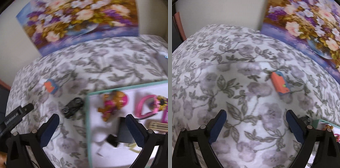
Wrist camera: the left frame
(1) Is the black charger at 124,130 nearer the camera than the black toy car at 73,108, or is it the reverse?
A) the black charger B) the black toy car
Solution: A
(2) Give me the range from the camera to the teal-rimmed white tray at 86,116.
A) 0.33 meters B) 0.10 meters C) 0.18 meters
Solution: C
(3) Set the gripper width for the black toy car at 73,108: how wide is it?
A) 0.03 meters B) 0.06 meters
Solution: A
